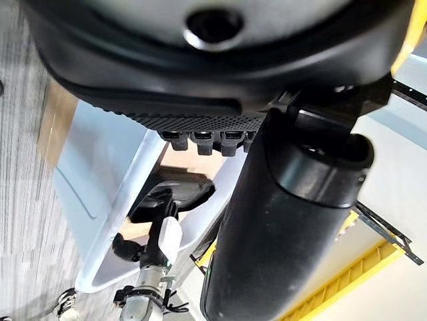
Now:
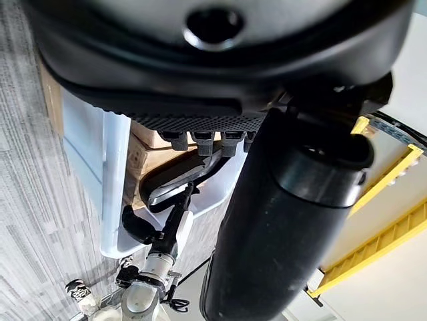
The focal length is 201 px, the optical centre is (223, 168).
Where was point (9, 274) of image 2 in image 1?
out of view
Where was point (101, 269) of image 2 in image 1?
[35, 307]
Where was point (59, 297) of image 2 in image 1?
out of view
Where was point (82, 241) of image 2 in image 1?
[25, 271]
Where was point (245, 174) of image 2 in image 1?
on the gripper
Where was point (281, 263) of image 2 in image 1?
on the gripper
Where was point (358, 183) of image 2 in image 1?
on the gripper
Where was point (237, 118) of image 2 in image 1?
on the gripper
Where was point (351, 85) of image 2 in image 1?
on the gripper
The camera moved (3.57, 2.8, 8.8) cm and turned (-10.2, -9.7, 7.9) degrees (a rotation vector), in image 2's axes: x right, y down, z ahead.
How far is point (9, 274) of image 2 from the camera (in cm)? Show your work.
Same point in image 1: out of view, so can't triangulate
Estimated depth ≈ 75.1 cm
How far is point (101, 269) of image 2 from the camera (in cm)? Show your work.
Same point in image 1: (35, 307)
Lens distortion: too large to triangulate
Estimated depth ≈ 119.0 cm
